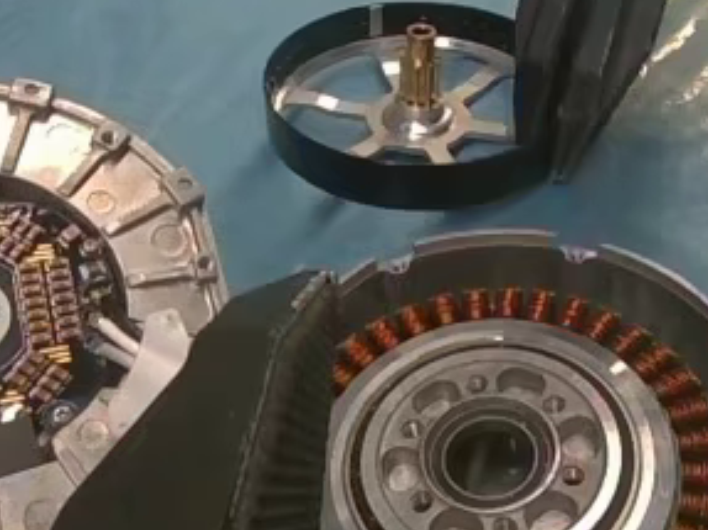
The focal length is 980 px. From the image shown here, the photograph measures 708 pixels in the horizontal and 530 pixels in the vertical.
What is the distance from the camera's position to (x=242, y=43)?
0.340m

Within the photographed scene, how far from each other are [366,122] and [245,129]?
0.142 ft

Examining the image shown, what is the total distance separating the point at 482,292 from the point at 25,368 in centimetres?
8.5

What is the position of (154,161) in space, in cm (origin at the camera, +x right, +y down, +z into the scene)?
(-3.7, -2.0, 18.5)

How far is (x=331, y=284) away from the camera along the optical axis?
0.333ft

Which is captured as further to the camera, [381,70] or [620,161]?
[381,70]

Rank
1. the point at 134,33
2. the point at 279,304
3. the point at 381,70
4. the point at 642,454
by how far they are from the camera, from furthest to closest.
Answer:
the point at 134,33, the point at 381,70, the point at 642,454, the point at 279,304

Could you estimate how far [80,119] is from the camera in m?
0.186

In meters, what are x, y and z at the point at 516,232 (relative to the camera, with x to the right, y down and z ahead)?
(0.033, -0.006, 0.191)

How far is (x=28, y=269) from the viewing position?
0.174m

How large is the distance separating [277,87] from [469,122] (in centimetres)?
5.9

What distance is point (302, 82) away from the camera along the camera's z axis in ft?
0.986

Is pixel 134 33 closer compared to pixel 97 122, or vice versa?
pixel 97 122

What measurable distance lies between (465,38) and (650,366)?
6.09 inches

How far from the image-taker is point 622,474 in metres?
0.159

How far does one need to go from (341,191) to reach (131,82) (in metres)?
0.111

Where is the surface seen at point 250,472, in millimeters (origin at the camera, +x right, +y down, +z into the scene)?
(-7, 15, 70)

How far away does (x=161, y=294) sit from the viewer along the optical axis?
0.178 meters

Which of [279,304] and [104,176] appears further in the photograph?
[104,176]

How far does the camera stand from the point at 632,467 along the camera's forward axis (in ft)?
0.523

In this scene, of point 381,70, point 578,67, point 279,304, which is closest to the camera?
point 279,304

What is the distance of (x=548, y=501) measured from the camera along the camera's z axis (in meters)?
0.160
